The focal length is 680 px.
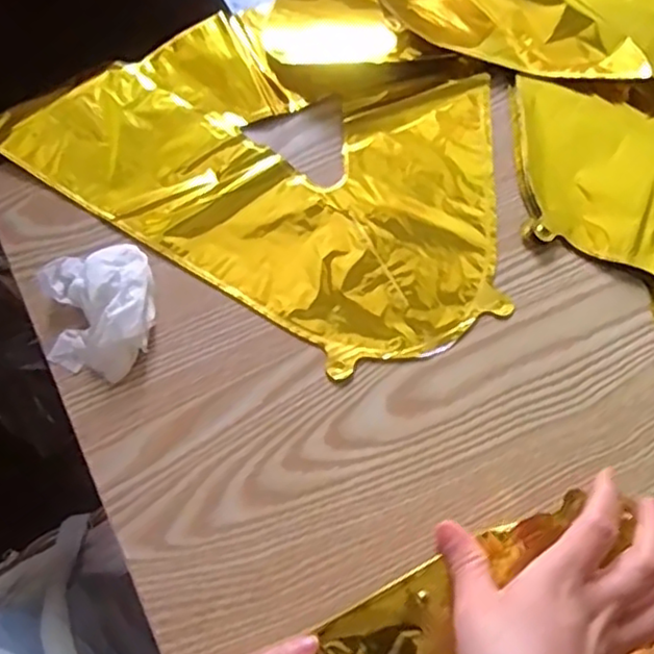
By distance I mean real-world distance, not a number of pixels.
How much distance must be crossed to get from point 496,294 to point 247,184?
0.571 ft

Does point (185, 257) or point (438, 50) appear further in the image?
point (438, 50)

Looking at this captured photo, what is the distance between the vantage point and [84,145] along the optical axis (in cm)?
46.1

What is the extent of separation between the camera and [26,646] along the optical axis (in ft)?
1.522

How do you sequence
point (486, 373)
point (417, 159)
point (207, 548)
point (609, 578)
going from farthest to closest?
1. point (417, 159)
2. point (486, 373)
3. point (207, 548)
4. point (609, 578)

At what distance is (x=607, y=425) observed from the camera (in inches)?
15.43

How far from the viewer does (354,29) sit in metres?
0.488

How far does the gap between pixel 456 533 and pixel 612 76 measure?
1.106ft

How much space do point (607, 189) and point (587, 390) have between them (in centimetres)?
14.2

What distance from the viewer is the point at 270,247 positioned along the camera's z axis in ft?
1.408

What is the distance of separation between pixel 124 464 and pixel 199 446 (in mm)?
42

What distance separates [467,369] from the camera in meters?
0.403

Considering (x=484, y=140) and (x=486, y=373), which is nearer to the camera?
(x=486, y=373)

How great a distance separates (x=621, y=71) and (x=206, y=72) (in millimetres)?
293

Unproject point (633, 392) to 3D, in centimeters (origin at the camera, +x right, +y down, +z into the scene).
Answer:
(18.1, 3.8, 40.1)

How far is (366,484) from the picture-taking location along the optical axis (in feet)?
1.224

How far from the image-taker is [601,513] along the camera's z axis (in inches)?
12.93

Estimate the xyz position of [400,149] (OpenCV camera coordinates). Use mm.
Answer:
(50, -120, 460)

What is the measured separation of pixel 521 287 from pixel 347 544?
0.189m

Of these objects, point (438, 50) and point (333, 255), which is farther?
point (438, 50)

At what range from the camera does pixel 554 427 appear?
0.391m

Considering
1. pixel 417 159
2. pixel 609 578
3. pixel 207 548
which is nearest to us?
pixel 609 578

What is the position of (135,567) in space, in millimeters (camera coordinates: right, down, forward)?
(-98, 124, 350)
